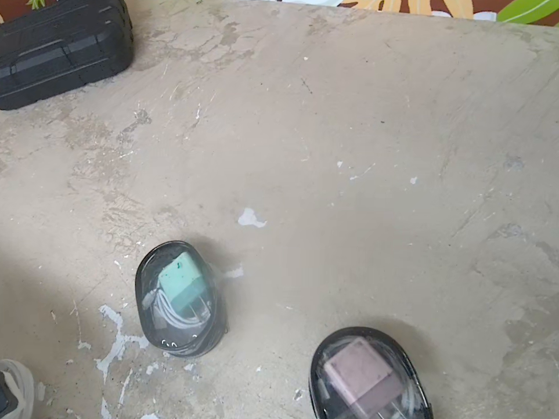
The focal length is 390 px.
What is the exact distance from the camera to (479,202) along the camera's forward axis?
413 mm

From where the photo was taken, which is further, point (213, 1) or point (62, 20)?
point (213, 1)

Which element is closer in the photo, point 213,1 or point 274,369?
point 274,369

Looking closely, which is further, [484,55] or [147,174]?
[484,55]

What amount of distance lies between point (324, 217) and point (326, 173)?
51 millimetres

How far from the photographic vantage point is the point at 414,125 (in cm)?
46.6

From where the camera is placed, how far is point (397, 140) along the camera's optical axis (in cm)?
45.8

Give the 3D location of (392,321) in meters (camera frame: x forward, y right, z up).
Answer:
(0.364, 0.091, -0.090)

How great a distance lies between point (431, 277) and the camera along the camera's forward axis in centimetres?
38.1

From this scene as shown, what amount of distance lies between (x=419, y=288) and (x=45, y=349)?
373 mm

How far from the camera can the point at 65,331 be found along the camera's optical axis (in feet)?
1.239

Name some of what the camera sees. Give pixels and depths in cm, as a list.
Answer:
- mint pouch (193,349): 33.5 cm
- mint plug (179,281): 36.1 cm
- pink plug (359,381): 30.9 cm

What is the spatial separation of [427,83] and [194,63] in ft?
0.978

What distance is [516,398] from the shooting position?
332mm

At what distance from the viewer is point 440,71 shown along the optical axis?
1.639ft

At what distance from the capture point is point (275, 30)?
57.3 centimetres

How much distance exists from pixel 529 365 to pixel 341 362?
139mm

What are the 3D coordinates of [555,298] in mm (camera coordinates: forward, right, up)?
(366, 209, -67)
